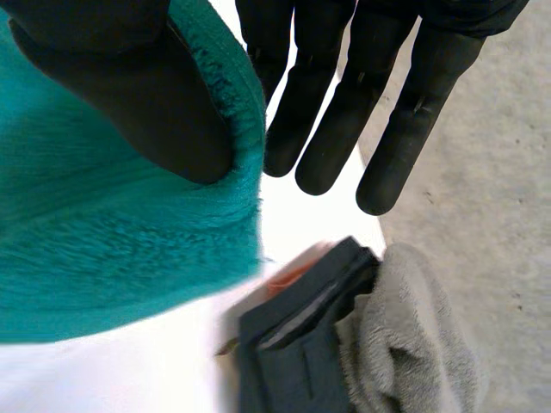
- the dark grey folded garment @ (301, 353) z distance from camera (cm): 27
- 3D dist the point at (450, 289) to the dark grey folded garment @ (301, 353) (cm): 51
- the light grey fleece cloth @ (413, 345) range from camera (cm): 25
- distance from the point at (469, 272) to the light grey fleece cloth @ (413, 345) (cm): 46
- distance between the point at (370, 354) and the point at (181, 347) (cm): 17
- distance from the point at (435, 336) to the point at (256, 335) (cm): 15
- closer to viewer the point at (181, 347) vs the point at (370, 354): point at (370, 354)
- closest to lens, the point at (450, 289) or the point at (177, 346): point at (177, 346)
